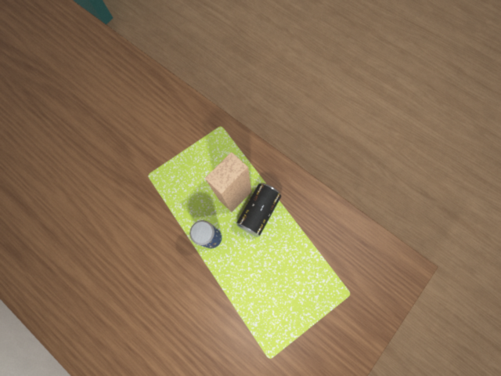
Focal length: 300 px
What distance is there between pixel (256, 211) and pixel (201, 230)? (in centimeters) roughly 14.3 cm
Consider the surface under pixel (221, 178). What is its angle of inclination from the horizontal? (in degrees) roughly 0 deg
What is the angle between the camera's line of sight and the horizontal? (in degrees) roughly 75 deg
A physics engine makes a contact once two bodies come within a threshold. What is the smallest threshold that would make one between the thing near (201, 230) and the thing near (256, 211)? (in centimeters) roughly 4.5 cm
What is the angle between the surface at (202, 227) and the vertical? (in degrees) roughly 90 deg
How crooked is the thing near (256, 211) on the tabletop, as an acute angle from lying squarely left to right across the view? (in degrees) roughly 61 deg
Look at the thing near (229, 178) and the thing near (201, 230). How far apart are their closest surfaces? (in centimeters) roughly 5.6 cm
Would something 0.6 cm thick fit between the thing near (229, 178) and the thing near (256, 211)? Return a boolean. true
